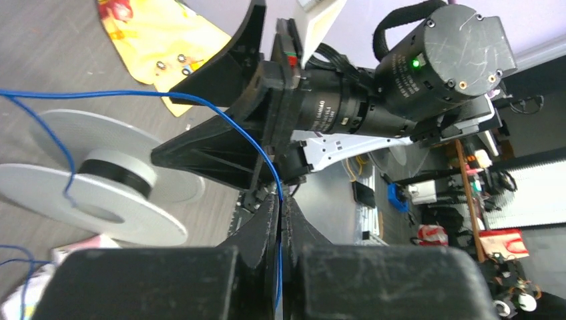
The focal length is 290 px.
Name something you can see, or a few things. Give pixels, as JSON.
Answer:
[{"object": "wire", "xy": [221, 114]}]

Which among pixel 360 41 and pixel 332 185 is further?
pixel 332 185

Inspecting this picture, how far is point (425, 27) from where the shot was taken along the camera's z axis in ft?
0.526

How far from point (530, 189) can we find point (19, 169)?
408.5 centimetres

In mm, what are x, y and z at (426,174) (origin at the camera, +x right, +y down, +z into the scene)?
(1664, 143, 3317)

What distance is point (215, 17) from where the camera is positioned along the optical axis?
682 mm

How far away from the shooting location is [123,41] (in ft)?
1.595

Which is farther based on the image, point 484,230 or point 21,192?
point 484,230

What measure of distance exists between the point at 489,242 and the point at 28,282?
2647mm

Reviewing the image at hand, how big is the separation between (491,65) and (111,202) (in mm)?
317

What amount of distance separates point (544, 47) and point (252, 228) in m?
0.819

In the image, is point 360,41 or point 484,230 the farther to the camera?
point 484,230

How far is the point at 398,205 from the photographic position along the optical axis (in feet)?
10.562

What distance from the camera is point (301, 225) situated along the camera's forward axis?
97 mm

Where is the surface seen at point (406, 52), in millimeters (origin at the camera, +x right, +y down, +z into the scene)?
(76, -68, 176)

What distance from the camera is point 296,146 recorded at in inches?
21.79

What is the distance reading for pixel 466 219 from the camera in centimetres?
331.3

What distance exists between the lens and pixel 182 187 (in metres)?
0.365
